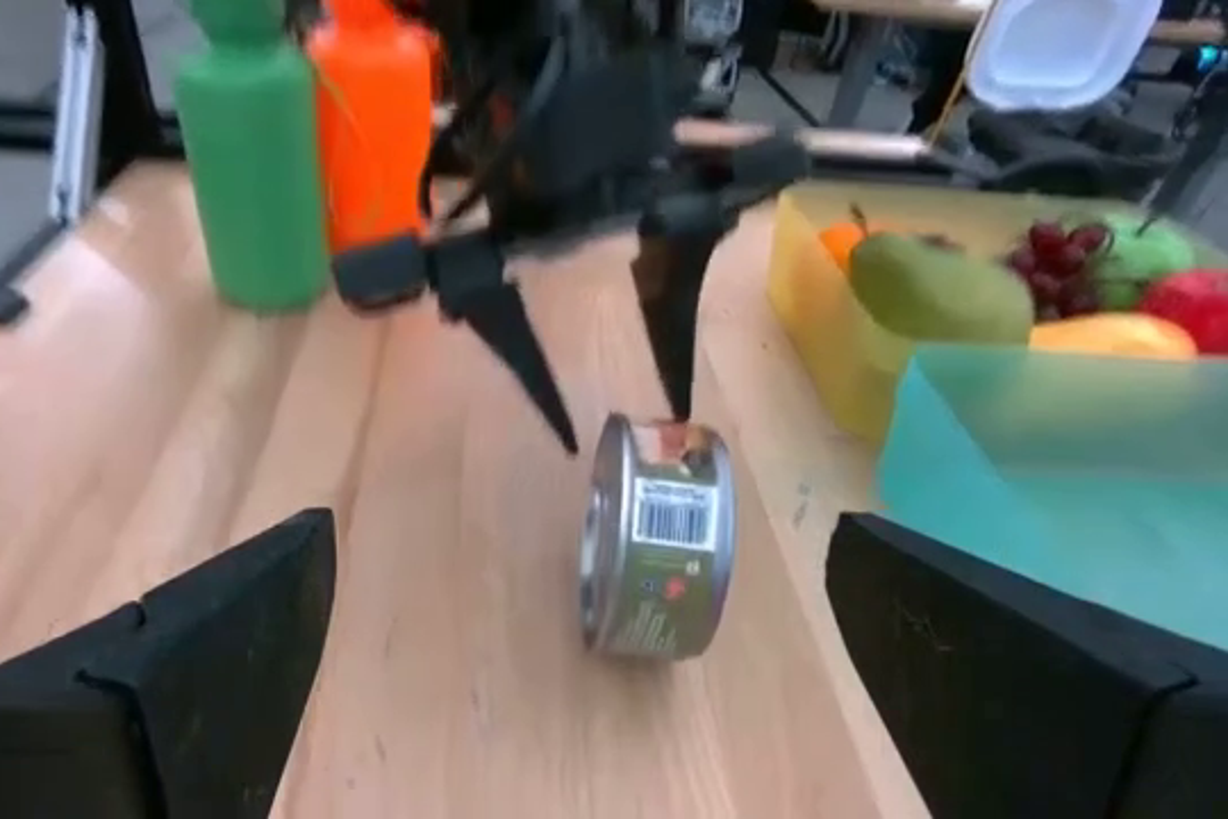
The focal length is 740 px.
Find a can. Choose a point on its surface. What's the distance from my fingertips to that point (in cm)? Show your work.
Where the fingertips would meet: pixel (578, 537), depth ≈ 10.9 cm
Can: pixel (656, 544), depth ≈ 22.1 cm
Forward = object depth − fingertip depth = 22.1 − 10.9 = 11.2 cm
Right of the fingertips ≈ 3.4 cm
Down from the fingertips ≈ 2.1 cm
Distance = √(forward² + right² + down²) = √(11.2² + 3.4² + 2.1²) = 11.9 cm
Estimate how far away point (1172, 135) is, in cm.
170.8
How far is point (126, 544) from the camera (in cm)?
30.0
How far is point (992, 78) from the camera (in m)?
1.783
